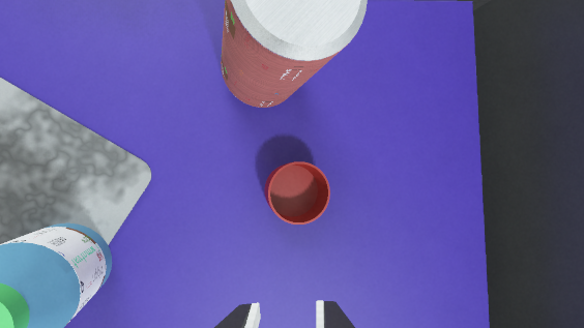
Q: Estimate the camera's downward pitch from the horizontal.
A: around 79°
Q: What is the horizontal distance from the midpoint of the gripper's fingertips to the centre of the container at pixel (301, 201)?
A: around 4 centimetres
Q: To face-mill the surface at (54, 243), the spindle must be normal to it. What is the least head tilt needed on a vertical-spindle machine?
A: around 90°
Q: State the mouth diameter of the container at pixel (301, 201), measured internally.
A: around 4 centimetres
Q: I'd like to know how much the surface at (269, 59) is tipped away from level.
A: around 90°
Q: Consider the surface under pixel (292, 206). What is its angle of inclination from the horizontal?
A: around 0°
